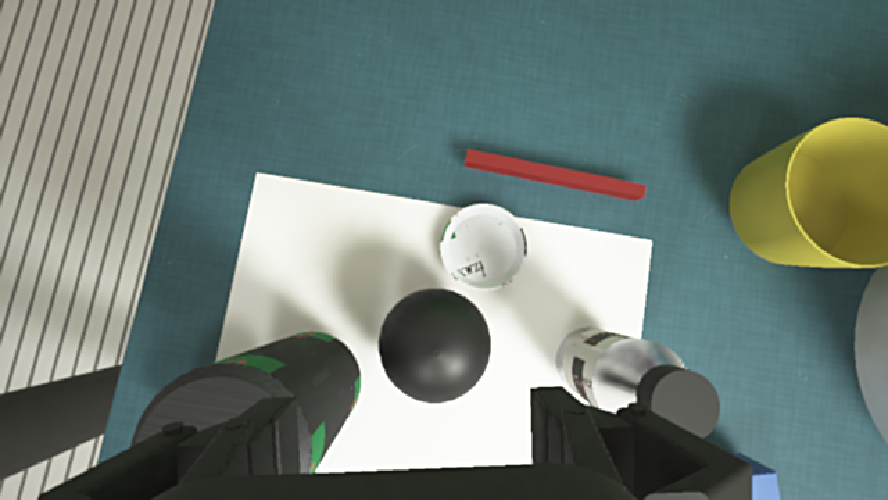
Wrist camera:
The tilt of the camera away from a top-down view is 6 degrees.
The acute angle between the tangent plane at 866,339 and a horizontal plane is 86 degrees.
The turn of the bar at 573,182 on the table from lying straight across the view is 11 degrees.
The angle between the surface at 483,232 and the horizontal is 0 degrees.
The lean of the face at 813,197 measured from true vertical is 90 degrees.
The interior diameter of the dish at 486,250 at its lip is 2.2 inches.
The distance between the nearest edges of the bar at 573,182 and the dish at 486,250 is 1.0 inches.
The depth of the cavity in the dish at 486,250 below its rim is 0.3 inches.
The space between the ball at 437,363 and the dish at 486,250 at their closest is 0.5 inches.
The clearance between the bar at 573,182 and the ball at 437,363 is 3.5 inches.
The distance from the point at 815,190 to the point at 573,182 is 6.9 inches.
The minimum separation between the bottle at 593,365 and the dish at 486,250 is 2.1 inches.
